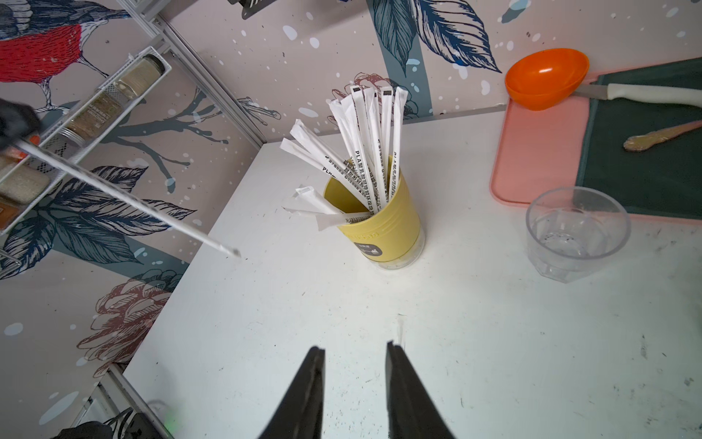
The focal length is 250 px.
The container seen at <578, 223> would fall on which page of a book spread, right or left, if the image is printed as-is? Right
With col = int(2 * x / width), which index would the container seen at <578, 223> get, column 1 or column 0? Column 1
